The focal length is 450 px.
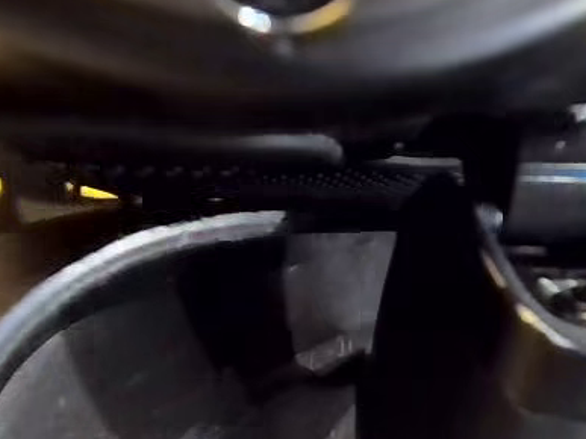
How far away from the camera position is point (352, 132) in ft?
0.190

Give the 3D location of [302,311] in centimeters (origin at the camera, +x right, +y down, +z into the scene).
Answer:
(0.2, 2.0, 9.8)

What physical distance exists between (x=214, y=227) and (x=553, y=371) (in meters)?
0.050

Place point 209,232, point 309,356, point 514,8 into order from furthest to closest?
point 309,356 → point 209,232 → point 514,8

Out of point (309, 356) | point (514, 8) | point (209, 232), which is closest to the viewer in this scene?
point (514, 8)

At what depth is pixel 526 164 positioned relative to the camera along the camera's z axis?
0.052 meters

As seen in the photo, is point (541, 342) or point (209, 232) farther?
point (209, 232)

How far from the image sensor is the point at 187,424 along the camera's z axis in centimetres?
9.2

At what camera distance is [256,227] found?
7.4 centimetres

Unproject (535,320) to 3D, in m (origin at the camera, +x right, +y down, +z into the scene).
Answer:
(0.025, 0.010, 0.046)

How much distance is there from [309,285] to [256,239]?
0.021 m

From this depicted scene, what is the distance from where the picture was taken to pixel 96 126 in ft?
0.188

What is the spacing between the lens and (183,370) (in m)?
0.089

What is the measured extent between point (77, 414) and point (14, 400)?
1.1 centimetres

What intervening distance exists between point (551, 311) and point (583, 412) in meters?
0.011

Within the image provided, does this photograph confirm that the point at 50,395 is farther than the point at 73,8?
Yes

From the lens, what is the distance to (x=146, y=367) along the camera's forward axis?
8.4cm

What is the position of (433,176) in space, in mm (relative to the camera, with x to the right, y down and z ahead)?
(19, -6, 64)

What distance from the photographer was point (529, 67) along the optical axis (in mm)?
47

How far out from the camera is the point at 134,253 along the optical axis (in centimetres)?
6.8

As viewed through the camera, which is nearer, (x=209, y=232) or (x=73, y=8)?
(x=73, y=8)

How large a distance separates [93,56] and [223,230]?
3.1 centimetres
